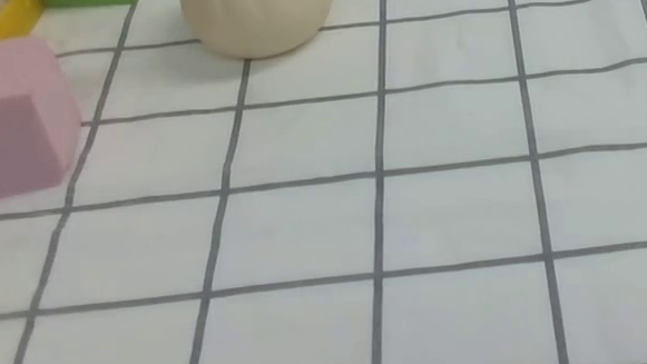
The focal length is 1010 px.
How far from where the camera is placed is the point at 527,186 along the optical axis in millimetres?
300

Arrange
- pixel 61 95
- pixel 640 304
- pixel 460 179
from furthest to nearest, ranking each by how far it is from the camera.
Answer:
1. pixel 61 95
2. pixel 460 179
3. pixel 640 304

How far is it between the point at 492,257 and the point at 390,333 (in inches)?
1.44

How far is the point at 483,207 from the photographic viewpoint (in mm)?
298

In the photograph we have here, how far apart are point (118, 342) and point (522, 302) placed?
0.365ft

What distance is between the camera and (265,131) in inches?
13.42

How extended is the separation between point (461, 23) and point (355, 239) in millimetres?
104

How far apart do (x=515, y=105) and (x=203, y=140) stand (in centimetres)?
10.3

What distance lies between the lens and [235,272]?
0.991 ft

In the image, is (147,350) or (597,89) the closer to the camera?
(147,350)

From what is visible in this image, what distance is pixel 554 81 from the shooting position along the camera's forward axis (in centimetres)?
32.9

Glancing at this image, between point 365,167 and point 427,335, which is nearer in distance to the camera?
point 427,335

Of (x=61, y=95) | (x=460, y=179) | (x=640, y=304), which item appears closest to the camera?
(x=640, y=304)

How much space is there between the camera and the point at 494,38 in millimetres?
352

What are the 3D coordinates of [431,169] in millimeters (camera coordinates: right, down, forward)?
(33, -4, 314)

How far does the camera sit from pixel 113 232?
323mm

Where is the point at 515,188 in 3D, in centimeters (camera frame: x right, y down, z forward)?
(5.7, 0.2, 30.0)

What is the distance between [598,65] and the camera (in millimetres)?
331

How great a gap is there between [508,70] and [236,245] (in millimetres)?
108

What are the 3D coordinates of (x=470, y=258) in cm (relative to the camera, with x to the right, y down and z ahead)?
(4.1, 2.2, 28.6)

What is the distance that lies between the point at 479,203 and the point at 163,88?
0.13 metres

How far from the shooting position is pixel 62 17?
410mm
